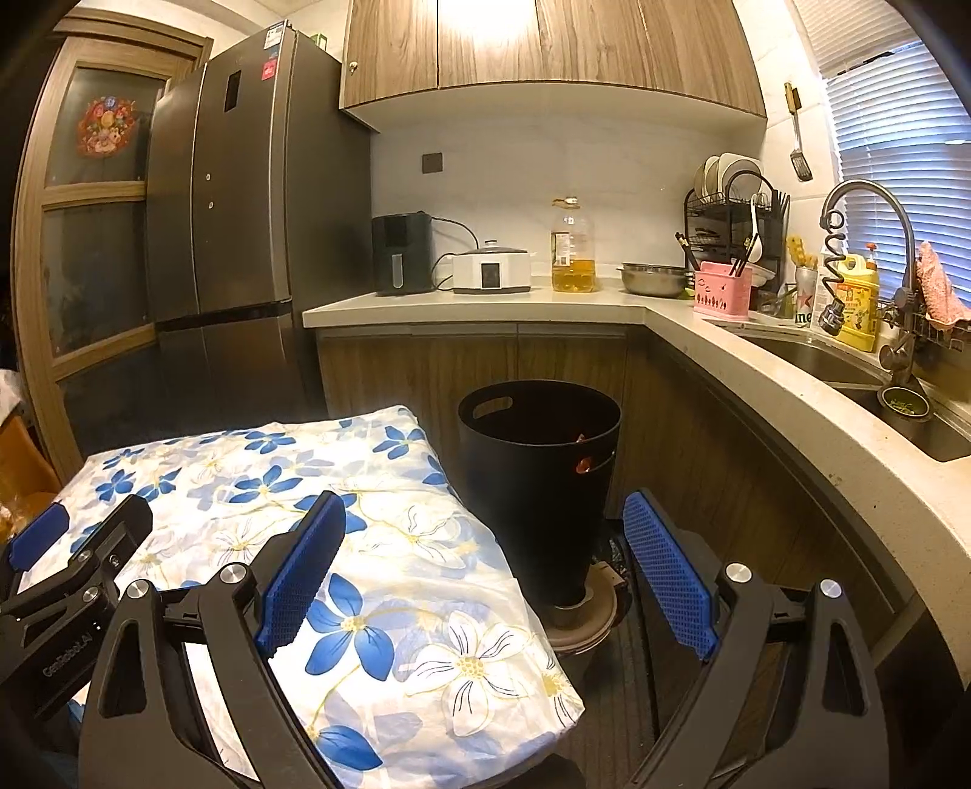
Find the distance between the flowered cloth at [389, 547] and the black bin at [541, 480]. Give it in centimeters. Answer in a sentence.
The estimated distance from the black bin at [541, 480] to the flowered cloth at [389, 547] is 18.3 centimeters.
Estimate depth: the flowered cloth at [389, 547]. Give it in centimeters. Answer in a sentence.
From where the picture was taken, the flowered cloth at [389, 547] is about 35.1 centimeters away.
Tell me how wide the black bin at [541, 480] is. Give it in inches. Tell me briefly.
The black bin at [541, 480] has a width of 7.5 inches.
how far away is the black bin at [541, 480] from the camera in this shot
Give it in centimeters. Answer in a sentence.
Measured from the camera, the black bin at [541, 480] is 41.7 centimeters away.
